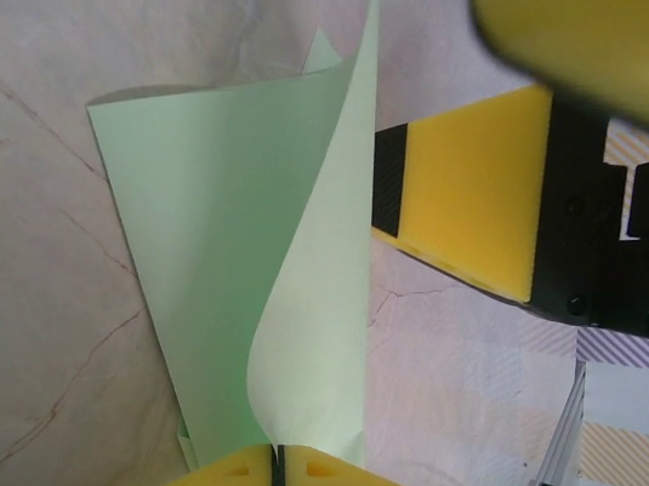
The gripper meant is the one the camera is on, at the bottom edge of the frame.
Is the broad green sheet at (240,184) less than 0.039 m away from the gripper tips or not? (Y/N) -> N
